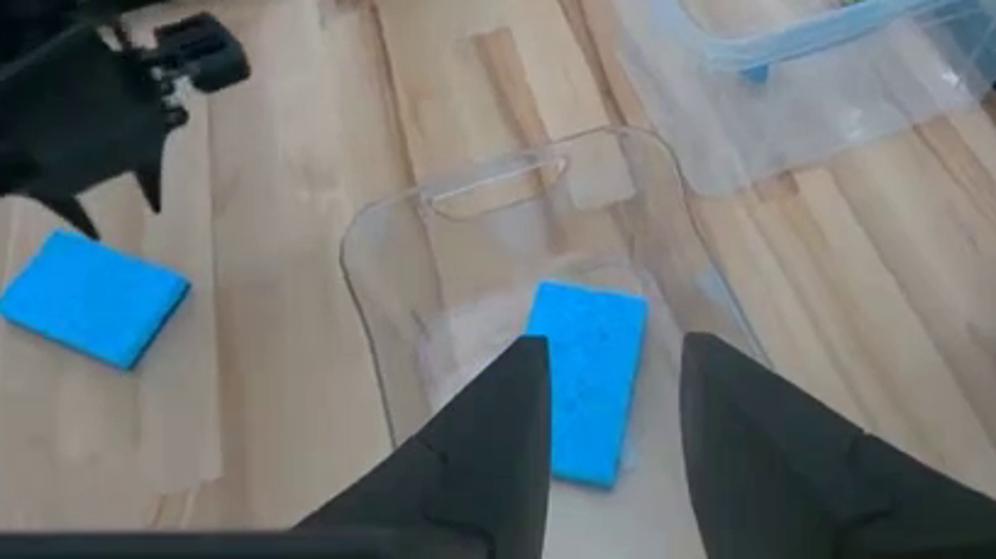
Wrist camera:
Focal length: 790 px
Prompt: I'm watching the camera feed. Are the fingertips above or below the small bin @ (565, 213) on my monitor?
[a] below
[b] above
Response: a

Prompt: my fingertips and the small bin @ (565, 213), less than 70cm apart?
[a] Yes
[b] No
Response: a

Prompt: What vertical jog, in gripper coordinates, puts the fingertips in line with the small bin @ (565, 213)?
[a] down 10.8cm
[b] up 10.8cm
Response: a

